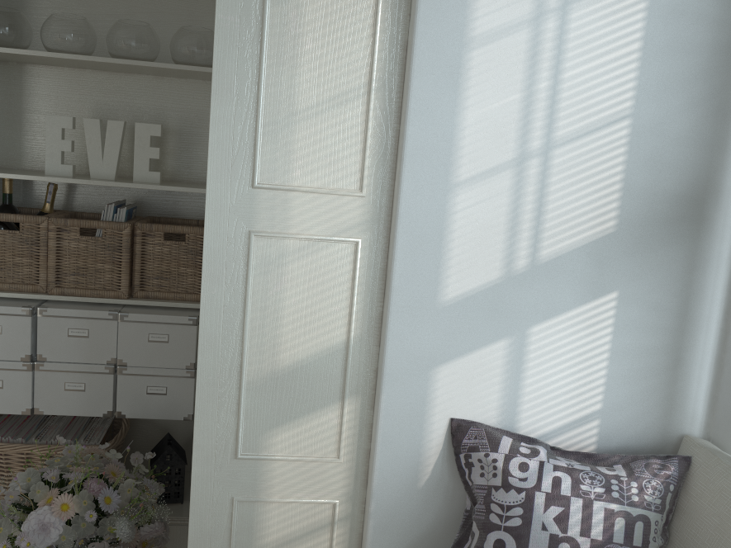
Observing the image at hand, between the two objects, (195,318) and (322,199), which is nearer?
(322,199)

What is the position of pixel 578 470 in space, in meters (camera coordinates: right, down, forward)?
(0.46, 0.42, 1.58)

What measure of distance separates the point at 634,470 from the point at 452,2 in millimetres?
1067

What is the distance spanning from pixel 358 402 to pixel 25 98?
189cm

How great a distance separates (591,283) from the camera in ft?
5.39

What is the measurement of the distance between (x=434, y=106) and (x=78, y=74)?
1.75 metres

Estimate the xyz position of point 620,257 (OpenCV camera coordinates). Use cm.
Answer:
(57, -4, 164)

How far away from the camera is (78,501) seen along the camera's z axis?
6.59 ft

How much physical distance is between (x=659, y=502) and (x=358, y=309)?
0.76 metres

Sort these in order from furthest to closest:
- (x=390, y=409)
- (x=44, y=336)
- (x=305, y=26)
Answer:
(x=44, y=336) → (x=390, y=409) → (x=305, y=26)

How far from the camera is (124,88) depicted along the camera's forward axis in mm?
2749

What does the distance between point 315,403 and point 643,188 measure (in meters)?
0.87

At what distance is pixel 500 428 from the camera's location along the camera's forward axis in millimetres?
1650

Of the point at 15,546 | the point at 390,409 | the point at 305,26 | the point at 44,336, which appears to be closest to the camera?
the point at 305,26

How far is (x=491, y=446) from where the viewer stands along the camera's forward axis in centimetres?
161

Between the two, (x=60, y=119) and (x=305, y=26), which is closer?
(x=305, y=26)

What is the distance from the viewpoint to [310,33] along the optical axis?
4.96ft

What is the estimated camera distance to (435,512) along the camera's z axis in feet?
5.53

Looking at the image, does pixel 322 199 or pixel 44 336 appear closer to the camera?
pixel 322 199

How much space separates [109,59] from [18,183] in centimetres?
69

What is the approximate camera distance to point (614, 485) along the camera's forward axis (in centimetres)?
156

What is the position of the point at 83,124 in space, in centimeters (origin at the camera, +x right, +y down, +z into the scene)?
(-107, -57, 275)

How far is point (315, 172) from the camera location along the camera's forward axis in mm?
1560
